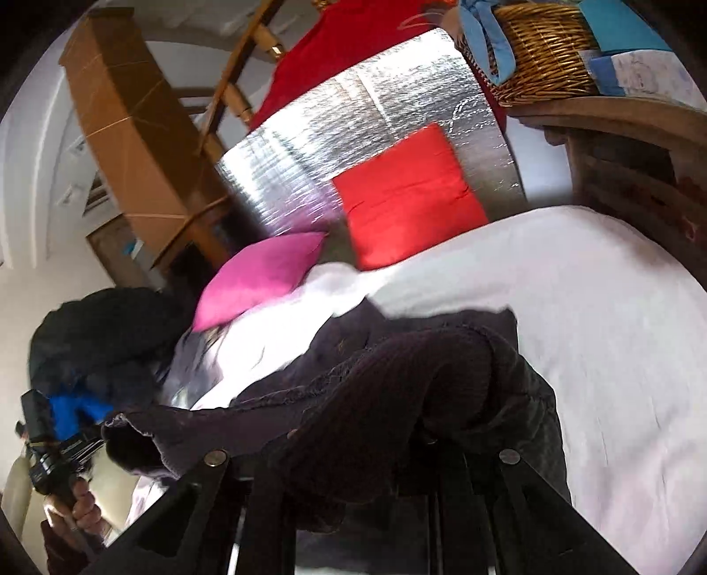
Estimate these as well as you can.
camera proximity the point at 586,289 vs the point at 413,285	point at 586,289
Distance (the point at 413,285, the point at 432,208) (cm)	28.9
the point at 382,245 vs the point at 544,118 farther	point at 382,245
the point at 275,290 camera depth (cm)	63.1
the point at 228,218 z-depth (cm)	99.8
the point at 432,208 z distance from camera (cm)	70.2
distance the point at 382,245 to the point at 228,218 (cm)	68.7
